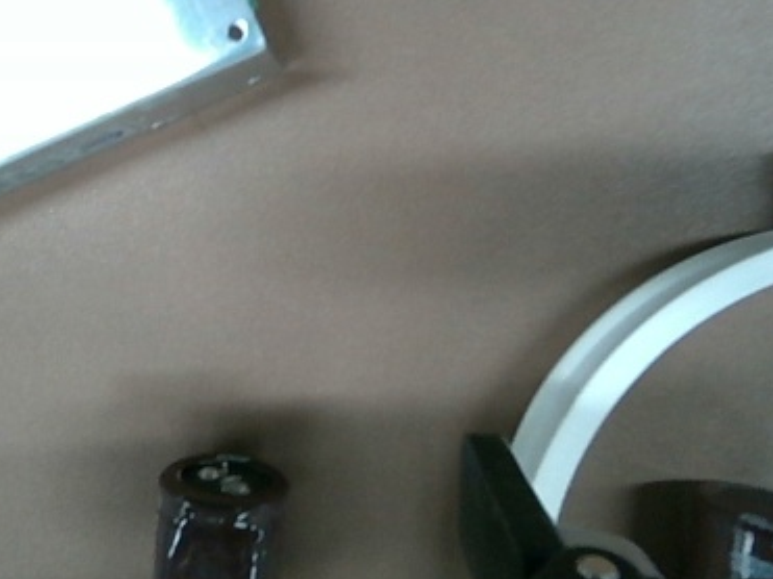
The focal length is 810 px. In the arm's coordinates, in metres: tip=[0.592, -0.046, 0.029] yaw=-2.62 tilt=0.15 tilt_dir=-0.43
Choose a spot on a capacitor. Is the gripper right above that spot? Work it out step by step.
Capacitor: at (213, 555)
Going straight down, the gripper lands at: (245, 426)
Offset right in the picture ~ -0.004 m
Offset up in the picture ~ -0.021 m
Picture right, in the arm's axes = (cos(yaw), sin(yaw)) = (cos(-2.62), sin(-2.62)) = (-0.867, -0.498)
Picture up, in the arm's axes = (-sin(yaw), cos(yaw)) = (0.498, -0.867)
Move = offset right * picture right + offset up * picture up = -0.004 * (-0.867, -0.498) + (-0.021) * (0.498, -0.867) = (-0.007, 0.020) m
Goal = tip + move = (0.592, -0.046) + (-0.007, 0.020) = (0.585, -0.026) m
Distance to move = sqrt((-0.007)**2 + 0.020**2) = 0.021 m
Lined up (within 0.02 m)? 0.021 >= 0.02, so no
